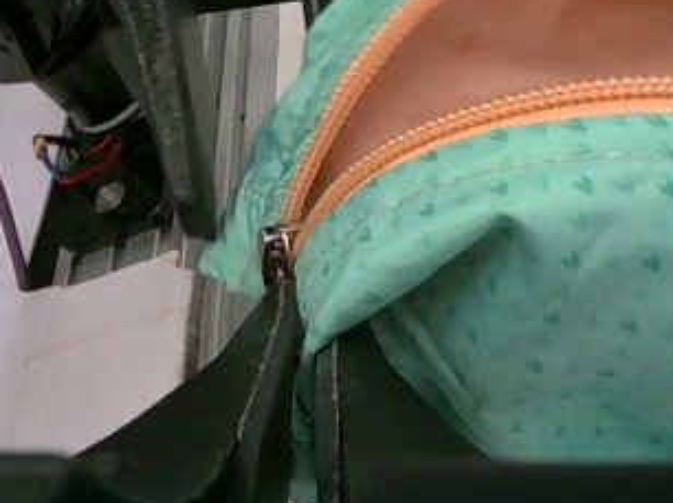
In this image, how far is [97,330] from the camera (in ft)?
1.395

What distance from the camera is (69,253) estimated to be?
474 millimetres

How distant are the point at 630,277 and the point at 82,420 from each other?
327 millimetres

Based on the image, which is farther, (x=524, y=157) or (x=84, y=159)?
(x=84, y=159)

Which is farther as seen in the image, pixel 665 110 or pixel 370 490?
pixel 665 110

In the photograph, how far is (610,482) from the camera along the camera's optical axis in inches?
1.30

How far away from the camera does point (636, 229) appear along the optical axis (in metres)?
0.117

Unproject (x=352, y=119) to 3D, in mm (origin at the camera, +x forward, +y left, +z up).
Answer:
(141, -3, 22)

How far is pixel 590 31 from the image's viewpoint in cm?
15.8

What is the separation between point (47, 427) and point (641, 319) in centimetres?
34.4

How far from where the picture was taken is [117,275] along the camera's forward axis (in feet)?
1.444

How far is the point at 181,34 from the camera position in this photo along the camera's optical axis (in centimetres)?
17.0

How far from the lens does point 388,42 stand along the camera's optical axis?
0.141 meters

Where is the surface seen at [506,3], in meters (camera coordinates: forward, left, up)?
(0.149, -0.030, 0.044)

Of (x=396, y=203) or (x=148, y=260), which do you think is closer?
(x=396, y=203)

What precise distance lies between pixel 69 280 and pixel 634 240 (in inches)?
15.30

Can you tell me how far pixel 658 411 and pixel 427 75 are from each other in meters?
0.066

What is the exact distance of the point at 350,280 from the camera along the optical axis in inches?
4.58

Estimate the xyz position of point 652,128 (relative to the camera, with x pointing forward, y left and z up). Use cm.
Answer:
(12.1, -4.5, 1.8)

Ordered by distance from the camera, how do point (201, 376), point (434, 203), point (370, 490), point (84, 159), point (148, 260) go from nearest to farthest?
point (370, 490) < point (201, 376) < point (434, 203) < point (148, 260) < point (84, 159)

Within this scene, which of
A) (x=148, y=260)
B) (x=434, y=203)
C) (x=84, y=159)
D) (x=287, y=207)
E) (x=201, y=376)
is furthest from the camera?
(x=84, y=159)

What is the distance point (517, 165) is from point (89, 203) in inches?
15.48
